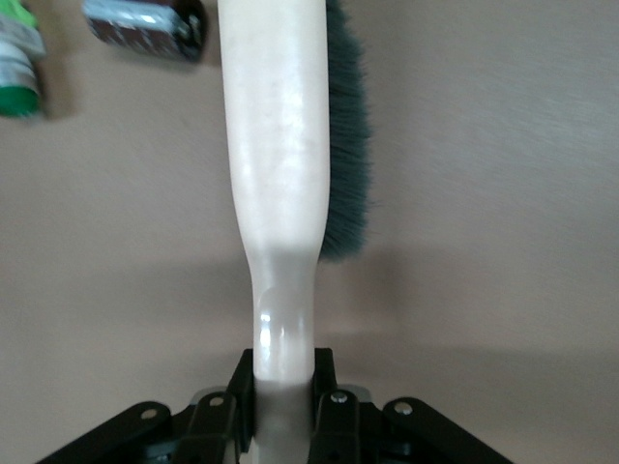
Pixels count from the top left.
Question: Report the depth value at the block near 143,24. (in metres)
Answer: I'd say 0.172 meters.

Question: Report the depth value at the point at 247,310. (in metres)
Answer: I'd say 0.197 meters.

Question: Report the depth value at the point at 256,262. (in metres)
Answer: I'd say 0.131 meters.

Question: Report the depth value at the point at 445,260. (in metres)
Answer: I'd say 0.165 meters.

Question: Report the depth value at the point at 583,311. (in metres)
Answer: I'd say 0.152 meters.

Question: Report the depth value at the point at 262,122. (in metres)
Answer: I'd say 0.123 meters.

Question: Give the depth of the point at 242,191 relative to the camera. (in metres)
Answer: 0.129 meters.

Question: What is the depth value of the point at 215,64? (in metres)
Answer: It's about 0.190 meters away.

